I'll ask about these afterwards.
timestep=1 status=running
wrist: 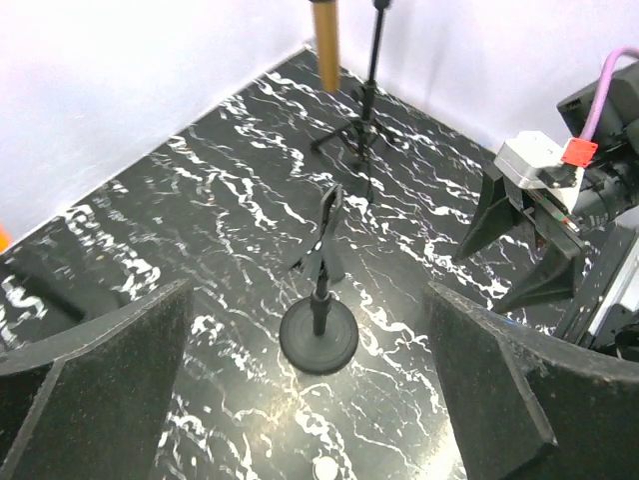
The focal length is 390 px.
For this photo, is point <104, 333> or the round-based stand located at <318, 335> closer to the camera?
Point <104, 333>.

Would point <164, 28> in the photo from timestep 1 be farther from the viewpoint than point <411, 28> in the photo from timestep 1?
No.

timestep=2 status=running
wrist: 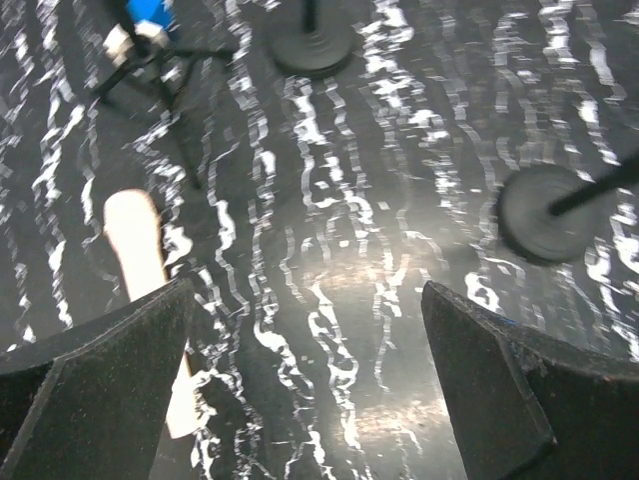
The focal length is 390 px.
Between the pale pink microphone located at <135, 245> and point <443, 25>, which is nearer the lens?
The pale pink microphone located at <135, 245>.

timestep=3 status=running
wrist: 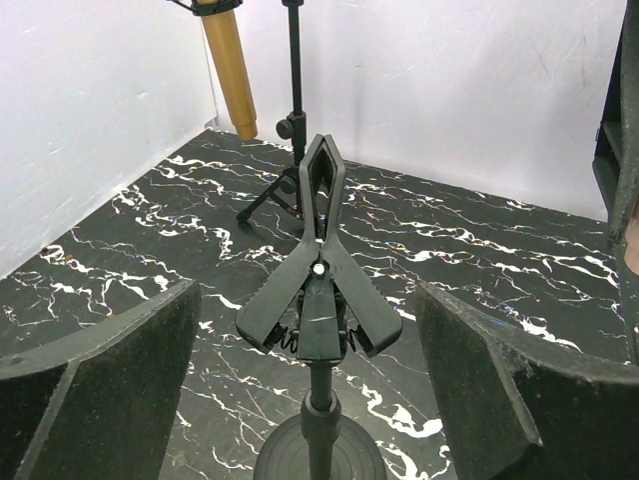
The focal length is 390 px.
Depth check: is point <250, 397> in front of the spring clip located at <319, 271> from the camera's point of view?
No.

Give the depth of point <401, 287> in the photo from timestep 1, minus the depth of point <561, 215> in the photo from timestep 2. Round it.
19 centimeters.

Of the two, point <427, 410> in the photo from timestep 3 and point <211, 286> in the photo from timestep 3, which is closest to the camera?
Point <427, 410> in the photo from timestep 3.

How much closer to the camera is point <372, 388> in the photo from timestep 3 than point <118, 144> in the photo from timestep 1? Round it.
28 centimeters.

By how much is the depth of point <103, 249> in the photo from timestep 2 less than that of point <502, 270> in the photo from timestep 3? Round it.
9 centimeters.

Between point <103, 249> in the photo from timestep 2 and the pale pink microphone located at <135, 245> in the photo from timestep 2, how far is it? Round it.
6 centimeters.

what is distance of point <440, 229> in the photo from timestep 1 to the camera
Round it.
64 centimeters.

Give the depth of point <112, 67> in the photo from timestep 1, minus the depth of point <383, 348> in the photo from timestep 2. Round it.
19 centimeters.

